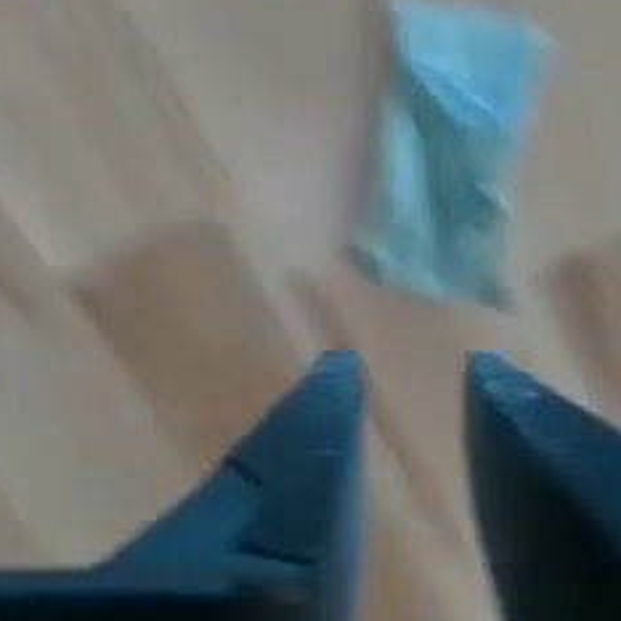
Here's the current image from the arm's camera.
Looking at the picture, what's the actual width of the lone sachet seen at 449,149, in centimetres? Edge to edge, the lone sachet seen at 449,149 spans 2.9 cm.
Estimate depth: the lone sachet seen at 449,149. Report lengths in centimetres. Seen from the camera, the lone sachet seen at 449,149 lies at a depth of 17.4 cm.
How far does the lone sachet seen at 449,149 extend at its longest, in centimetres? From one end to the other, the lone sachet seen at 449,149 is roughly 6.1 cm.
